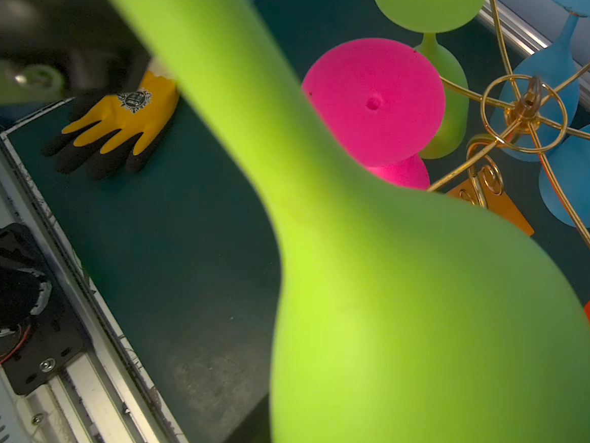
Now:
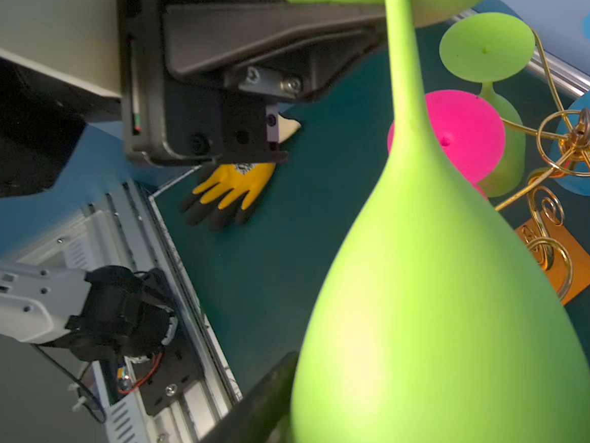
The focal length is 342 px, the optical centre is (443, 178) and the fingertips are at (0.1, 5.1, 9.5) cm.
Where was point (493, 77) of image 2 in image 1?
[438, 28]
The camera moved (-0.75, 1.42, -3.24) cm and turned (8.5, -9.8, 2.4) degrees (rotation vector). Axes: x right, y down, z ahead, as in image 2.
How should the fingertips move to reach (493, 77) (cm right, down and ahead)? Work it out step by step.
Same point in image 1: (438, 28)
Lens distortion: small
Corrected for the turn = (438, 28) rotated by (-8.5, 9.8, -2.4) degrees = (491, 83)
Disparity in y = 83 - 77 = 6 px, too small to triangulate
Depth: about 26.3 cm
Right of the camera: about 3.9 cm
Down from the camera: about -7.2 cm
From the fingertips = (right, down, depth) - fingertips = (3.9, -7.2, 26.3) - (0.1, 5.1, 9.5) = (3.8, -12.3, 16.8) cm
Would closing now pinch that exact spot? no
